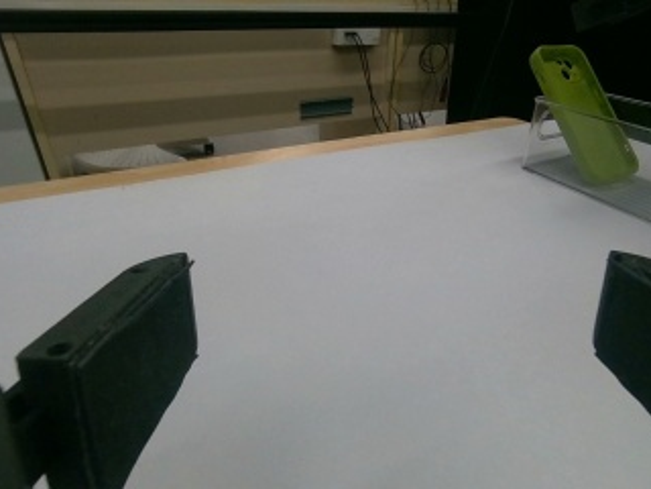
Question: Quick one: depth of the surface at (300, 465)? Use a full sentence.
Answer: The camera sees the surface at (300, 465) at a depth of 6.9 inches.

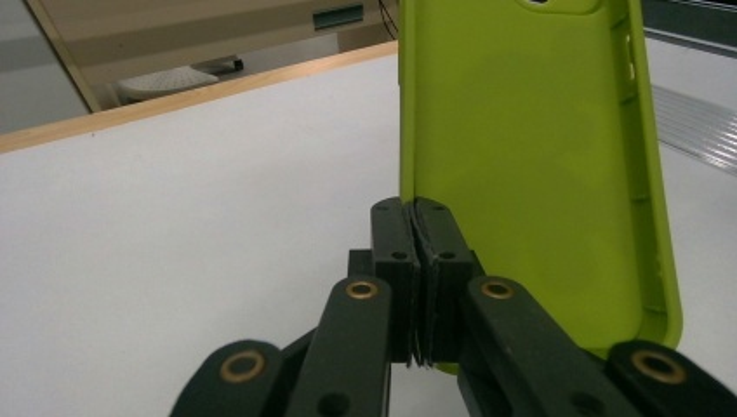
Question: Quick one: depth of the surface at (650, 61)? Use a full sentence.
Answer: The camera sees the surface at (650, 61) at a depth of 15.8 inches.

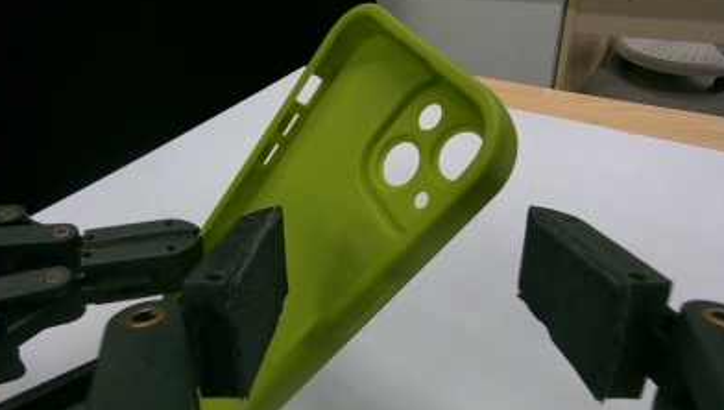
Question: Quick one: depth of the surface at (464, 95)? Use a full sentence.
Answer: The camera sees the surface at (464, 95) at a depth of 3.8 inches.

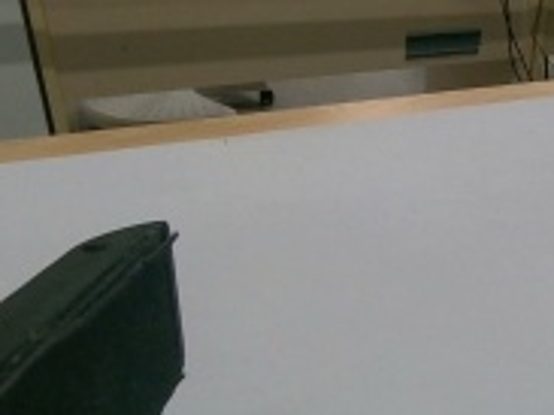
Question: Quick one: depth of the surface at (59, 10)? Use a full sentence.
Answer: The camera sees the surface at (59, 10) at a depth of 54.9 inches.

